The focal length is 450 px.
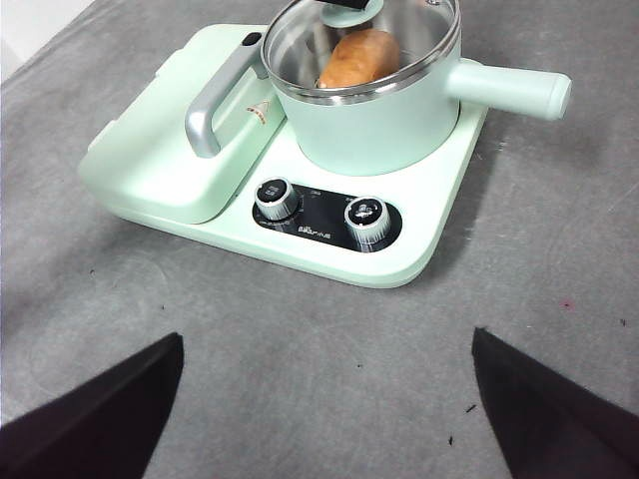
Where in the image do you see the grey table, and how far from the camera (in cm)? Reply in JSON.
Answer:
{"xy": [559, 300], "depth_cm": 34.5}

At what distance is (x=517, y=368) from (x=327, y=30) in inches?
13.62

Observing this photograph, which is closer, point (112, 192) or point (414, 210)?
point (414, 210)

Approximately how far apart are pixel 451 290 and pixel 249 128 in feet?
0.762

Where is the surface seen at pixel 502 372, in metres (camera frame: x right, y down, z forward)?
(0.040, 0.031, 0.103)

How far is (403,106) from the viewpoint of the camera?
33.4 centimetres

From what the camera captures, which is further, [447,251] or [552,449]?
[447,251]

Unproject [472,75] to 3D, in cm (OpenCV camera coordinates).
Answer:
(10.8, -12.1, 33.5)

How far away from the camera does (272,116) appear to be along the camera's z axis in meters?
0.438

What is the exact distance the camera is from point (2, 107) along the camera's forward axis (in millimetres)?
734

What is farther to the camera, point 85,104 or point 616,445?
point 85,104

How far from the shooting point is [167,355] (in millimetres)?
111

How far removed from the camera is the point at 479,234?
0.394 meters

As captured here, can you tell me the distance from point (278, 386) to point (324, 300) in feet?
0.265

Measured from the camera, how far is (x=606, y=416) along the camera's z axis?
0.258 ft

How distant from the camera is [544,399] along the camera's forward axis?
87 mm

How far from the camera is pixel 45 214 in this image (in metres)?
0.548

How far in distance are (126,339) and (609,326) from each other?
0.400m
